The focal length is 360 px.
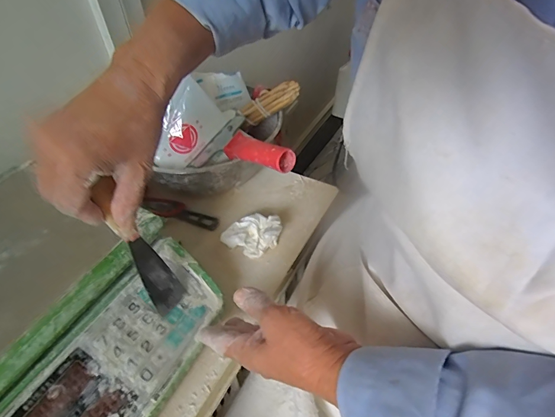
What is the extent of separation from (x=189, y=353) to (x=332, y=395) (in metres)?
0.17

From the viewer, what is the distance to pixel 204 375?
37.6 cm

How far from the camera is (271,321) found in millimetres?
276

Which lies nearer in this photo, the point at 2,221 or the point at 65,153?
the point at 65,153

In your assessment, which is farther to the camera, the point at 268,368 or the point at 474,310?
the point at 268,368

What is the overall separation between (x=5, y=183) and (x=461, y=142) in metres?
0.48

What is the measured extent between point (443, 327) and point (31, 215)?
411 mm

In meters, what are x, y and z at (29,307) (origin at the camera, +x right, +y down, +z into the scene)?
(-0.212, 0.085, 0.310)

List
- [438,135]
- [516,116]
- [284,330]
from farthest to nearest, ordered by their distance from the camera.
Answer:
[284,330] → [438,135] → [516,116]

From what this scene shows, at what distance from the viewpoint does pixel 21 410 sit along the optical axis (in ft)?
0.94

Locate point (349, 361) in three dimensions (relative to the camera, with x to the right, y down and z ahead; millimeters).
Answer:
(51, 107, 254)

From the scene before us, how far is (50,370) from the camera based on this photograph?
305 mm

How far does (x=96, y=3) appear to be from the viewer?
0.51m

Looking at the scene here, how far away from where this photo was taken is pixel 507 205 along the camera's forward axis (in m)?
0.17

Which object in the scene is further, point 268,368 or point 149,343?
point 149,343

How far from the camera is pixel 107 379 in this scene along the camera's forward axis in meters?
0.32

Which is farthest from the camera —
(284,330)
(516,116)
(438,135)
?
(284,330)

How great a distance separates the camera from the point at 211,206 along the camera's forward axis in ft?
1.80

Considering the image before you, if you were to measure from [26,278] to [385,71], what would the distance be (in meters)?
0.35

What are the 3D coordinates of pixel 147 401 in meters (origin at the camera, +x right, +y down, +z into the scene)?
(-0.118, 0.175, 0.328)

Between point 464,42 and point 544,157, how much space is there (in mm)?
58

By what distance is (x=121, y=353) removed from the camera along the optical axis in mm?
333

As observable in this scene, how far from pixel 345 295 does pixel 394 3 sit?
267 millimetres
